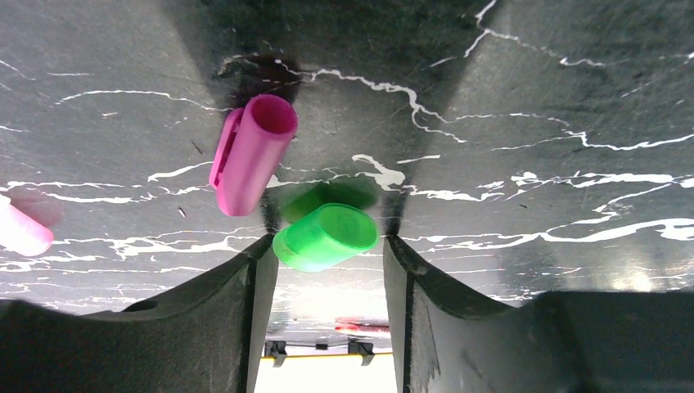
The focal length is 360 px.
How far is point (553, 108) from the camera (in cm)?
7.6
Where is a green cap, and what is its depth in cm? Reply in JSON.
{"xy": [333, 233], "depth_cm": 11.1}
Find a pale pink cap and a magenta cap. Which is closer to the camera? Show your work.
Pale pink cap: pixel (24, 235), depth ≈ 12.8 cm
Magenta cap: pixel (259, 131), depth ≈ 6.8 cm
Comparison: 6.8 < 12.8
Closer: magenta cap
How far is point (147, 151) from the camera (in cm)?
9.2
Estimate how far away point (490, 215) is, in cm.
12.7
